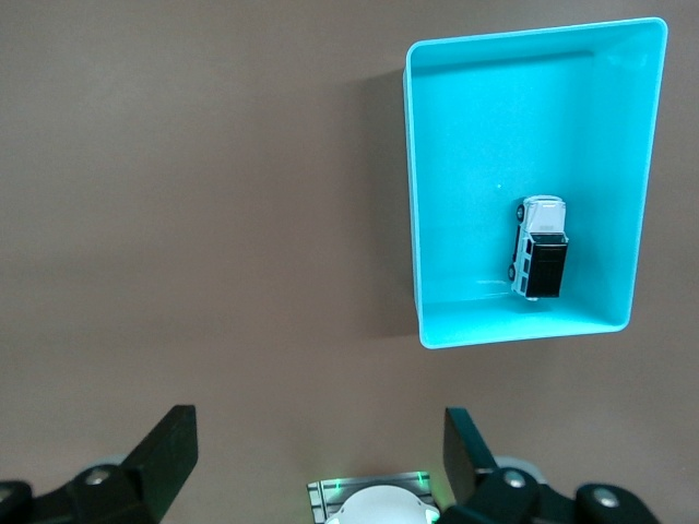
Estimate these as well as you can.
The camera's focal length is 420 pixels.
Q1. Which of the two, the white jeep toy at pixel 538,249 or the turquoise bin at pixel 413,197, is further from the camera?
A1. white jeep toy

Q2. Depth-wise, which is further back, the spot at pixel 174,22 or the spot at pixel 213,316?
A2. spot at pixel 213,316

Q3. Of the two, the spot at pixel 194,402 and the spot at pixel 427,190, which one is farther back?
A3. spot at pixel 194,402

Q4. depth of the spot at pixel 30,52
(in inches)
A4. 18.4

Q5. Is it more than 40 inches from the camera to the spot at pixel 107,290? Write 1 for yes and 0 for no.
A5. 0

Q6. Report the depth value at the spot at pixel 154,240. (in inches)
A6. 21.2

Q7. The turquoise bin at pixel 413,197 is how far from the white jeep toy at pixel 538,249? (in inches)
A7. 7.2

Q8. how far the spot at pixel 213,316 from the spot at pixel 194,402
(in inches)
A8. 5.8

